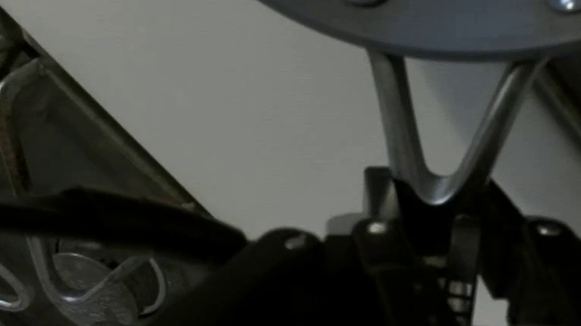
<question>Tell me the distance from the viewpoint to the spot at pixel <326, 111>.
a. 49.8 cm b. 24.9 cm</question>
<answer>b. 24.9 cm</answer>
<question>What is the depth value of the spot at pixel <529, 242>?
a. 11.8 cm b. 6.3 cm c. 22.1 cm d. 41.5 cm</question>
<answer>a. 11.8 cm</answer>
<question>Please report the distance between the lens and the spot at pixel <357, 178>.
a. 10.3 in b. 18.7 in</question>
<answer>a. 10.3 in</answer>
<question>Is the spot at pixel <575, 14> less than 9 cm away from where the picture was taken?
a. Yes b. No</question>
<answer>b. No</answer>
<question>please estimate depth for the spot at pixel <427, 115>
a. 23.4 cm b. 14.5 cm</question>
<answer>a. 23.4 cm</answer>
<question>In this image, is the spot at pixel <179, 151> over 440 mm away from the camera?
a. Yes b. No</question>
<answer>b. No</answer>
